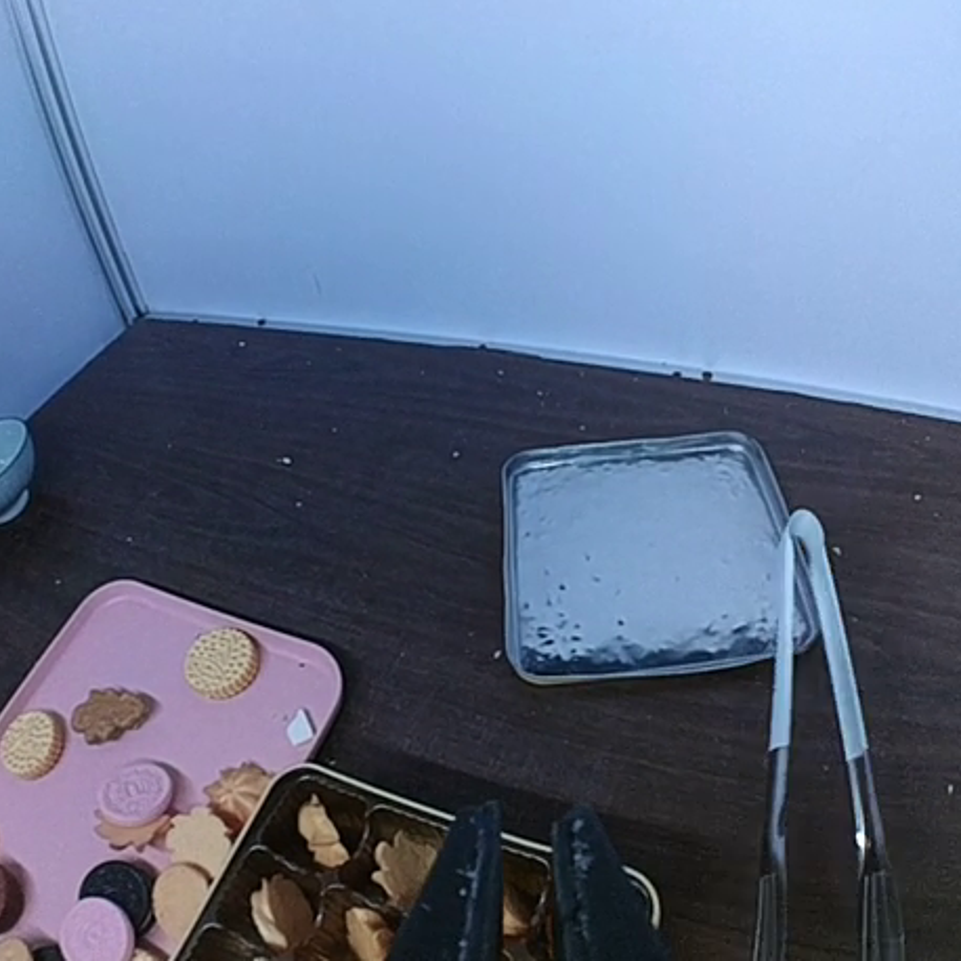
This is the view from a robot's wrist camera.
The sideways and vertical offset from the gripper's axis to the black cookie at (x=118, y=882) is 8 in left and 9 in down.
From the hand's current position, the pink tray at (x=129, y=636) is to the left.
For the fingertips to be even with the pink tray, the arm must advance 11 in.
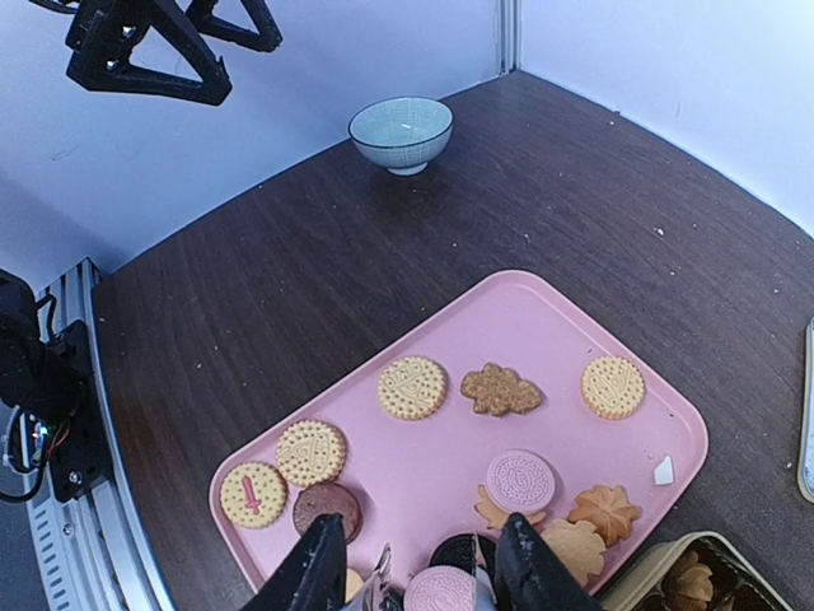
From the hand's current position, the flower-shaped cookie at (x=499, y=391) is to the right.
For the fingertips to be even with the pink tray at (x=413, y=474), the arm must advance 5 in.
